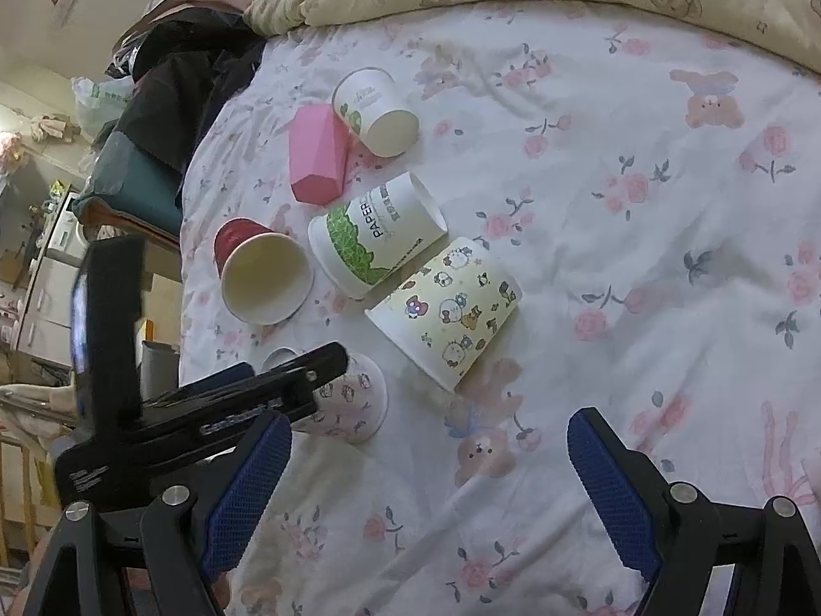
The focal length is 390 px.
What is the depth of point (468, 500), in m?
0.21
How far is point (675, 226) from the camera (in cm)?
19.2
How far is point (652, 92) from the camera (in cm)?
21.4
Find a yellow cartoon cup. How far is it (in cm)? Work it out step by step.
Location: (446, 313)
Endpoints: (406, 354), (496, 258)
Size in the image = √((496 − 406)² + (354 − 258)²) = 132 px
True size ≈ 7.1 cm
Distance from the camera = focal length × true size ÷ size in the image = 390 × 7.1 ÷ 132 = 21.0 cm
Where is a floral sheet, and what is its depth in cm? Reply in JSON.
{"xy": [726, 241], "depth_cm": 17.1}
